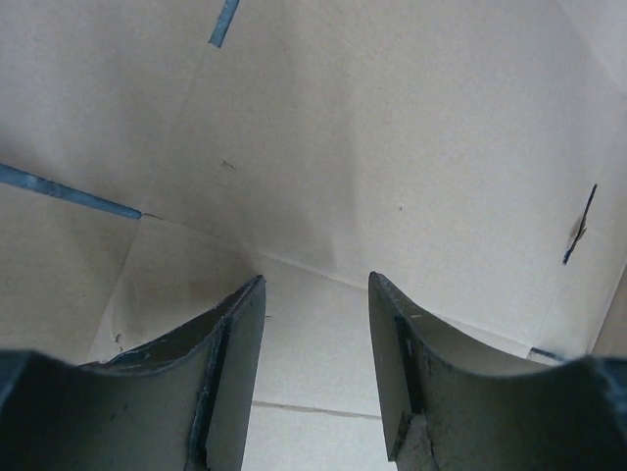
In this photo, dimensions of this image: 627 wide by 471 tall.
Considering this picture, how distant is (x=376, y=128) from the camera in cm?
16.3

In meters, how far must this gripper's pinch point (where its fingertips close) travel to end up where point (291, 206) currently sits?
0.032

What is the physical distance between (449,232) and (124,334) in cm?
15.2

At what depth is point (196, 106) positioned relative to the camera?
12.7 centimetres

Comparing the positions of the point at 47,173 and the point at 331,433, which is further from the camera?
the point at 331,433

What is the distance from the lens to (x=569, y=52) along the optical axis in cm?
22.0

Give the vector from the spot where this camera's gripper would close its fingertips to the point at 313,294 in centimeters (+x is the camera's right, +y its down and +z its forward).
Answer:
(0.0, 0.6, 1.3)

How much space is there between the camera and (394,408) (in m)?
0.099

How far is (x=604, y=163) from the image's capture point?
0.847 feet

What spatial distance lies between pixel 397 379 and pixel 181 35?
120 millimetres

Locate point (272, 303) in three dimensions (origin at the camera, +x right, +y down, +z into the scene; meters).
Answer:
(-0.018, 0.027, 0.153)

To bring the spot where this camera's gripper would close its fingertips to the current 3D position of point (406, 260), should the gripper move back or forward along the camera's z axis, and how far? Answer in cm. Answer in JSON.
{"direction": "forward", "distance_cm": 3.5}

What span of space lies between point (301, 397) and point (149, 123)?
0.125 metres

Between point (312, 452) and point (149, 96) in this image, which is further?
point (312, 452)

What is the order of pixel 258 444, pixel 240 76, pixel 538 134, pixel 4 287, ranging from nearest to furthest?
pixel 4 287 < pixel 240 76 < pixel 258 444 < pixel 538 134

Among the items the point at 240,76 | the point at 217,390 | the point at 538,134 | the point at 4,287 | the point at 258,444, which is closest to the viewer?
the point at 217,390

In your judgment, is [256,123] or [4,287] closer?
[4,287]

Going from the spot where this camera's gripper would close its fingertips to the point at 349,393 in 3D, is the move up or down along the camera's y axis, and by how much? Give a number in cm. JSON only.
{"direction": "down", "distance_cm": 5.6}

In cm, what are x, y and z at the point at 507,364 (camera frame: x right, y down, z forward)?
(3.4, 2.3, 6.9)

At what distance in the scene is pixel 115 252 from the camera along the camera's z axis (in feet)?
0.403

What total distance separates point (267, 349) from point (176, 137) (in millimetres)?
88

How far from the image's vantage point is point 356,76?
0.506ft

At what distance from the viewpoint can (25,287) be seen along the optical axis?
113mm

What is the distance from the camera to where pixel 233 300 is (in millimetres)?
117

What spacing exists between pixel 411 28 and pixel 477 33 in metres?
0.042

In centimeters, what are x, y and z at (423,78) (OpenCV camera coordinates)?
(4.7, -7.1, 17.1)

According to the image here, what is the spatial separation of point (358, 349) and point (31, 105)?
152mm
